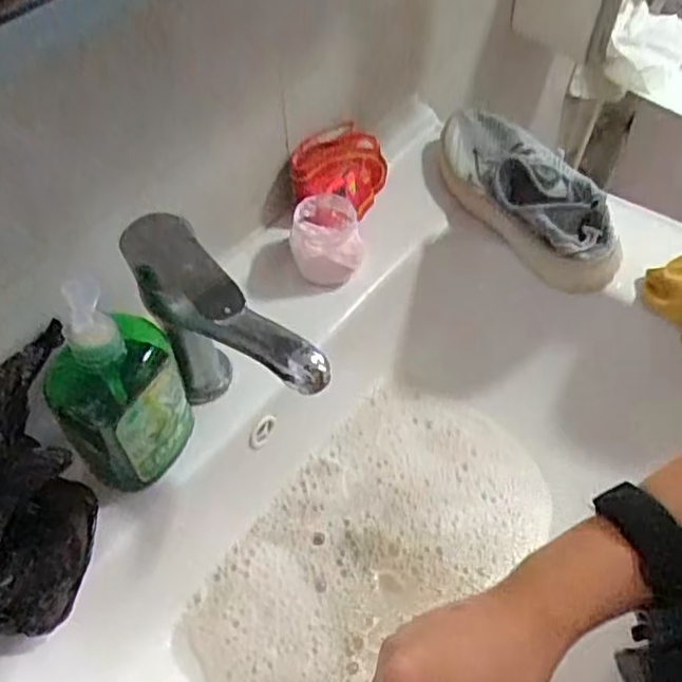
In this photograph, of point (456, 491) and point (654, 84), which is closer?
point (456, 491)

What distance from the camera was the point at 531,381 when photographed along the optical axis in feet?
2.127

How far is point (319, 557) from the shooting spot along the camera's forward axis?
0.586 m

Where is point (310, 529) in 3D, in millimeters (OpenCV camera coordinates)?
(-26, 163, 605)

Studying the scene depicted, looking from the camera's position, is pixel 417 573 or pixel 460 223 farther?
pixel 460 223

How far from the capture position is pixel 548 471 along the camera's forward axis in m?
0.642

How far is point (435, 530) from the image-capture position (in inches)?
23.60

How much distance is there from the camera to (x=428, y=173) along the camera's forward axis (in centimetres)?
68.7

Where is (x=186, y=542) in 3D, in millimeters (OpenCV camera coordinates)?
(-129, 167, 582)

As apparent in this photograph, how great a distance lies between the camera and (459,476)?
0.628m

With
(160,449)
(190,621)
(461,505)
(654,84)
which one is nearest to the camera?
(160,449)

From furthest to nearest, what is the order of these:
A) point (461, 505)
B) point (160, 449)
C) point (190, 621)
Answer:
point (461, 505) → point (190, 621) → point (160, 449)

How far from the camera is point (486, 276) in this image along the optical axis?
65.1cm

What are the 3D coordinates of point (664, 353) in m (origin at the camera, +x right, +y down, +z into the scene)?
(0.280, 0.011, 0.605)

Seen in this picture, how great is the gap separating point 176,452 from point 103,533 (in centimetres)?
7.4

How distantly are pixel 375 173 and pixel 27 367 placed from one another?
37.7cm

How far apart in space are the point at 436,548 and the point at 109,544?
0.268 m

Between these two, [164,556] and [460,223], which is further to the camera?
[460,223]

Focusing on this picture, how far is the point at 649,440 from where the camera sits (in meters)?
0.613

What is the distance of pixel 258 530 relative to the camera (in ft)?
1.975

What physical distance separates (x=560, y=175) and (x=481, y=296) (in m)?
0.127

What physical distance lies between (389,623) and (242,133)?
1.361 feet

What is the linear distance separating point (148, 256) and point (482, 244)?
1.128ft
